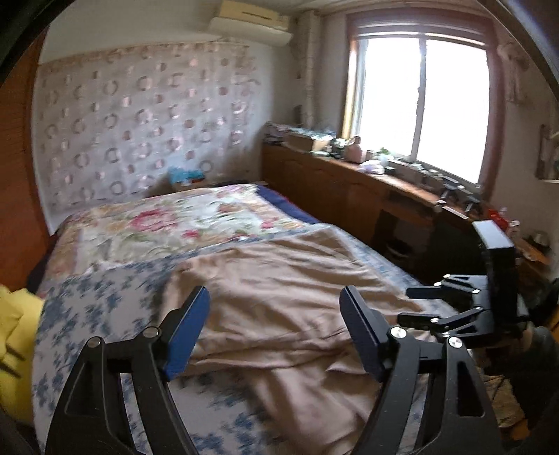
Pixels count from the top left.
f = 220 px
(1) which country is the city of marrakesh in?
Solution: marrakesh is in morocco.
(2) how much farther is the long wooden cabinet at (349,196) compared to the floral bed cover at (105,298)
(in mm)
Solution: That's about 1263 mm.
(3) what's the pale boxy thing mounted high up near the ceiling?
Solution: an air conditioner
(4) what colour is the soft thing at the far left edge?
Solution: it's yellow.
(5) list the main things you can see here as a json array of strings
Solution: ["bed", "floral bedding", "garment", "window", "wooden ledge with clutter", "air conditioner", "patterned wall covering", "soft object at the left edge", "black gripper device on the right"]
